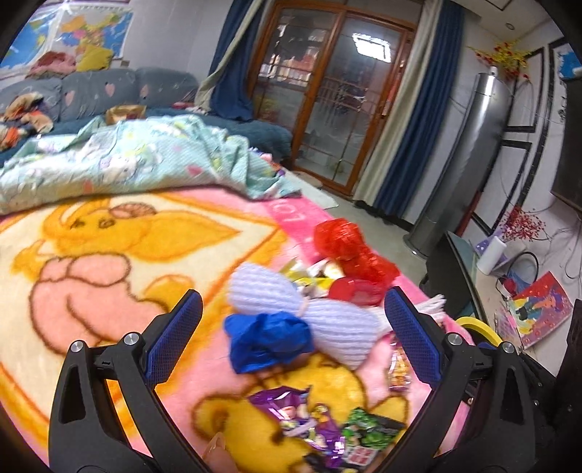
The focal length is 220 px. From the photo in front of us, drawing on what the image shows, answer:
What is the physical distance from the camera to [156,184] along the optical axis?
34.5cm

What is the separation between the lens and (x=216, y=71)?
1.836 meters

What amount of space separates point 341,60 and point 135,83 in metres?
2.295

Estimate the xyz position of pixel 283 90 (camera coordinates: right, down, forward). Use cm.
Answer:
(-8.5, -168.3, 228.2)

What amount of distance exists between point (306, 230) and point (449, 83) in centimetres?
218.6

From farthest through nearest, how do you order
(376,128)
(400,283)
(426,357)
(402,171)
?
(376,128)
(402,171)
(400,283)
(426,357)

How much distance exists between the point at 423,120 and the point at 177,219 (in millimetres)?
2064

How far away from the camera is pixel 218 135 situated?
421mm

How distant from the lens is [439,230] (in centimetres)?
163.9

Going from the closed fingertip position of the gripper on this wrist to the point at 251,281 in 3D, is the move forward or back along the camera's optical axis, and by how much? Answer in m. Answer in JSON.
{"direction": "forward", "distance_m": 0.066}

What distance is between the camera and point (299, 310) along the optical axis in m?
0.183

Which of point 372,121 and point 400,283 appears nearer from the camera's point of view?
point 400,283

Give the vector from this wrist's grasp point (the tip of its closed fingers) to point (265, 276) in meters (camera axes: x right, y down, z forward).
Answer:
(-0.023, 0.006, 0.071)

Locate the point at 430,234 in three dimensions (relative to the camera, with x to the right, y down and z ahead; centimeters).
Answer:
(120.1, 2.6, 166.6)

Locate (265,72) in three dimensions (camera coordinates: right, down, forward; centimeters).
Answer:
(-31.0, -197.9, 225.7)

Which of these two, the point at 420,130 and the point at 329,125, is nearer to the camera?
the point at 420,130

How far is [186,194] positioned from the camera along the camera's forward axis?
0.375 metres

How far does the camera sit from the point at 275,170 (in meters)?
0.488

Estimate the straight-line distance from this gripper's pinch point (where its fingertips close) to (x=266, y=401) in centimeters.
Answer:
9.4

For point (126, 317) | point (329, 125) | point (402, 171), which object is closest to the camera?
point (126, 317)

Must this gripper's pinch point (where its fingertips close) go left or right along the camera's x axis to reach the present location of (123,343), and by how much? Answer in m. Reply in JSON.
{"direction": "left", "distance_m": 0.061}

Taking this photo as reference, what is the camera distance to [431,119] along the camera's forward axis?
1.546 m

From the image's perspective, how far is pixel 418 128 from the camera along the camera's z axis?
5.268 ft

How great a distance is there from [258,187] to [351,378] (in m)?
0.378

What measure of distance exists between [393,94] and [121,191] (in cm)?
240.7

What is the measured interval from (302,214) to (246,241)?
15.8cm

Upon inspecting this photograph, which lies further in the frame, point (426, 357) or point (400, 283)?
point (400, 283)
